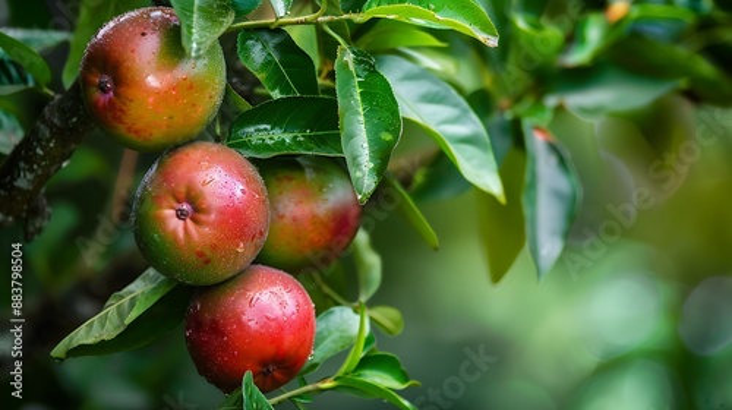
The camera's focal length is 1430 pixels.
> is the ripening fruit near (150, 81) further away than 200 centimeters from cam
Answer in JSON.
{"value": false}
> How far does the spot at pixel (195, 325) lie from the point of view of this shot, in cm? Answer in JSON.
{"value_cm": 74.8}
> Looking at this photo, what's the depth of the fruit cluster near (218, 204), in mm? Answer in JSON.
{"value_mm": 718}
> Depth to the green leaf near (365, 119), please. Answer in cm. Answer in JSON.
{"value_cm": 72.2}
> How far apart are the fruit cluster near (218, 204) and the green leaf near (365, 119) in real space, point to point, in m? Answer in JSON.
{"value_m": 0.085}
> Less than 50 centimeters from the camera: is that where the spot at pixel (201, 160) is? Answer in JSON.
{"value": false}
